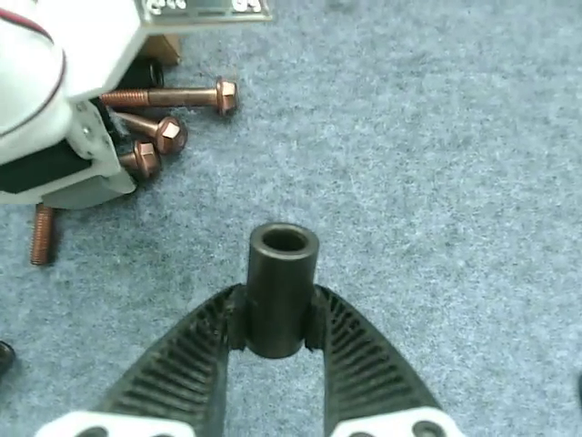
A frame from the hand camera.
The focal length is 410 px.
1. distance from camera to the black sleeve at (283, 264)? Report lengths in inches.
4.1 in.
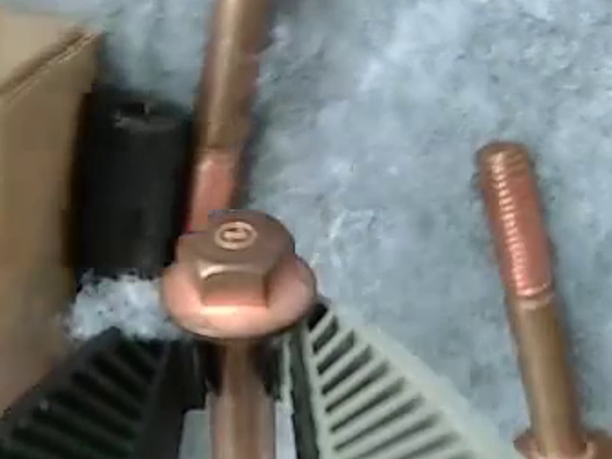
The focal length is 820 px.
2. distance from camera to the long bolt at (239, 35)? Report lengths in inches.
5.0 in.
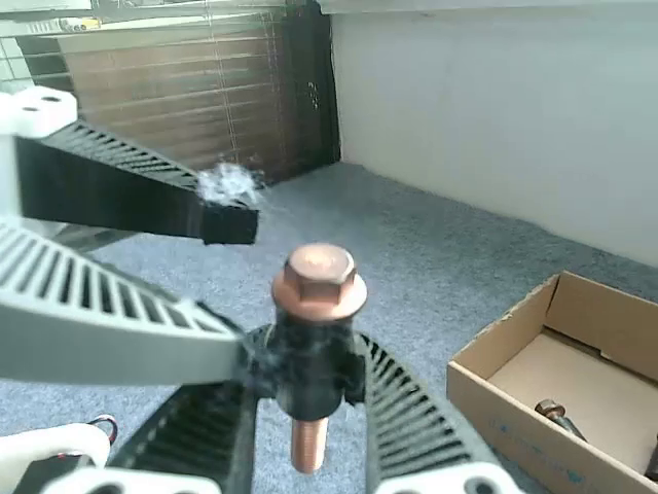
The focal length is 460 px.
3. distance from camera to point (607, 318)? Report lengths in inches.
14.2 in.
